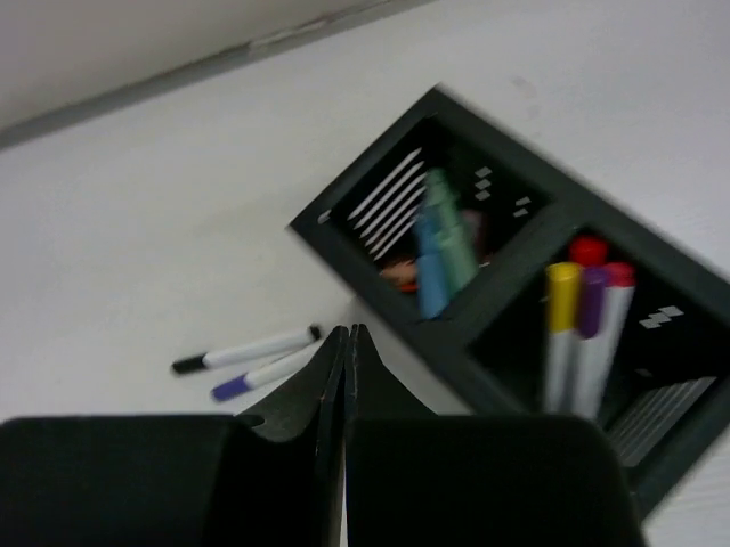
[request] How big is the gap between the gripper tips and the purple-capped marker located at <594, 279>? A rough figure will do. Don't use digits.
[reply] Ten centimetres
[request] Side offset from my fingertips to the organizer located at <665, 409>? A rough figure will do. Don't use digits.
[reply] Fourteen centimetres right
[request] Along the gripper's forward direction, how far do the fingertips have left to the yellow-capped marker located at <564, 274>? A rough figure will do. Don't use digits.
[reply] Four centimetres
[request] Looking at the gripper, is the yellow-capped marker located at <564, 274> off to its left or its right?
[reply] Right
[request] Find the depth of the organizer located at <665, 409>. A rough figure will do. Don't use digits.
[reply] Twenty centimetres
